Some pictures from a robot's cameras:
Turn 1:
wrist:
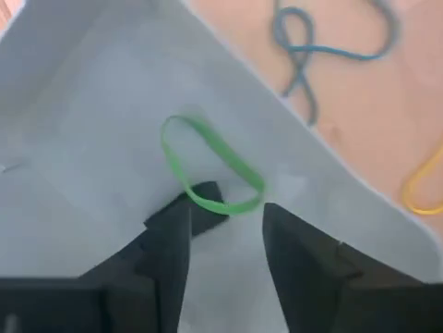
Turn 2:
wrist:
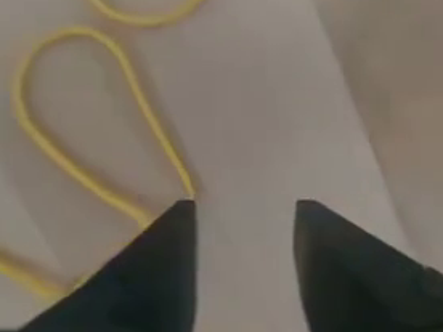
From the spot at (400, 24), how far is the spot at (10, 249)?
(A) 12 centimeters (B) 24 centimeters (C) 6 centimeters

A

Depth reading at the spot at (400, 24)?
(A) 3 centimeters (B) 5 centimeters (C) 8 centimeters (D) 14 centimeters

D

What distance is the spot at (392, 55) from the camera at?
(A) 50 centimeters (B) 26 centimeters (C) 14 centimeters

C

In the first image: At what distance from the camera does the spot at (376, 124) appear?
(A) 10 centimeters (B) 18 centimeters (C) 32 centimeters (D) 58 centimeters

B

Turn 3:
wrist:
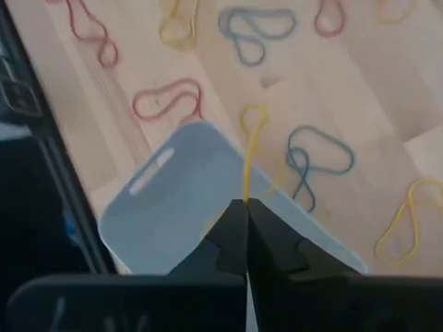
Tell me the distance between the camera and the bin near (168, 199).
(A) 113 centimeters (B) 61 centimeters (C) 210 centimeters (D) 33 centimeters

D

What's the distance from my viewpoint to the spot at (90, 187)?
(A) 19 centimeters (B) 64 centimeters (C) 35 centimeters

C

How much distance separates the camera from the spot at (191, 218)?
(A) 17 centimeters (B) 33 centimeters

B

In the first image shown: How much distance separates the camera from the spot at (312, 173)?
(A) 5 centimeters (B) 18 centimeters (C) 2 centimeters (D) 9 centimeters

B

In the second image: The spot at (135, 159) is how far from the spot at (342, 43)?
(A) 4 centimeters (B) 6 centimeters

B

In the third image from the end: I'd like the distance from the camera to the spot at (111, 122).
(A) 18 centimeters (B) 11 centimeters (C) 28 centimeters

A

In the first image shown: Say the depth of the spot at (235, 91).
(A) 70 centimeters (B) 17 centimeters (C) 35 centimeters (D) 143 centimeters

B

